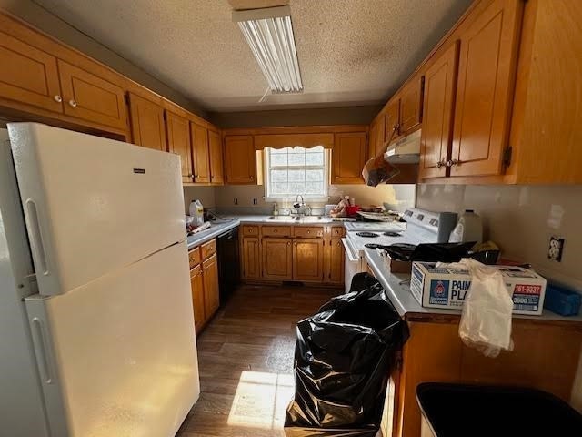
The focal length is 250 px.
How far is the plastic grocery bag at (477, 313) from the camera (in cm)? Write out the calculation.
Edge pixels: (466, 258), (496, 356)
Real size ≈ 35.1 cm
Size in pixels = √((496 - 466)² + (356 - 258)²) = 102 px
Distance from the camera = focal length · real size / size in pixels = 250 · 35.1 / 102 = 86.0 cm
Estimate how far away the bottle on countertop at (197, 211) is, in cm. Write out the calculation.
Edge pixels: (194, 199), (197, 226)
Real size ≈ 31.0 cm
Size in pixels = √((197 - 194)² + (226 - 199)²) = 27 px
Distance from the camera = focal length · real size / size in pixels = 250 · 31.0 / 27 = 287.0 cm
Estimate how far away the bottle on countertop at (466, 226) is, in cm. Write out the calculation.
Edge pixels: (450, 234), (483, 234)
Real size ≈ 18.8 cm
Size in pixels = 483 - 450 = 33 px
Distance from the camera = focal length · real size / size in pixels = 250 · 18.8 / 33 = 142.4 cm
